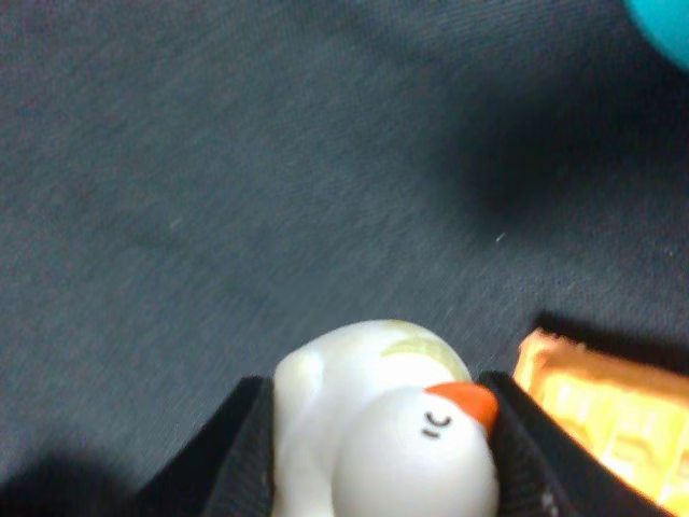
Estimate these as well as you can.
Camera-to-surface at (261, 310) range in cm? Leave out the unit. 24.6
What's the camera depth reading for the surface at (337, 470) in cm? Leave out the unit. 10.1
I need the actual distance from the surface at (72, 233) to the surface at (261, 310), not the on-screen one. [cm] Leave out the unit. 7.4
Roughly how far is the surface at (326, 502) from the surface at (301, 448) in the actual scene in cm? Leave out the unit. 1.0
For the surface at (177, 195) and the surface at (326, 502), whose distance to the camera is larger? surface at (177, 195)
